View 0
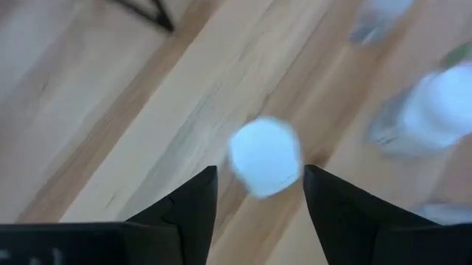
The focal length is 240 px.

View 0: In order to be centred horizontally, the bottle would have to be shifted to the left.
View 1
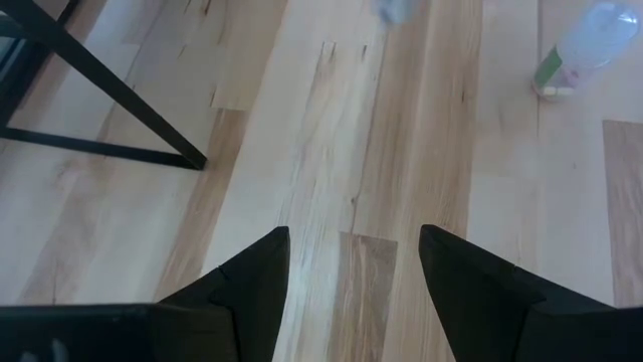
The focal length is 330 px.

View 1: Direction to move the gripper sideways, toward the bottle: right.
